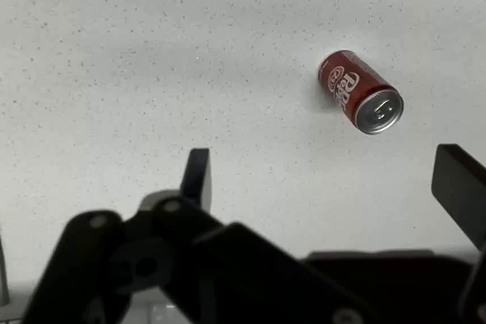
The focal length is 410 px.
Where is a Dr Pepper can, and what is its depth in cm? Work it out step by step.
Location: (368, 98)
Opposite edges: (342, 109), (377, 73)
Size in pixels = sqrt((377 - 342)^2 + (109 - 73)^2) = 50 px
Actual size: about 5.3 cm
Depth = focal length * actual size / size in pixels = 410 * 5.3 / 50 = 43.5 cm
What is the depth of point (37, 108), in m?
0.453
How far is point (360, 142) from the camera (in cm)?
59.1
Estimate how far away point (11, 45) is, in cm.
41.3
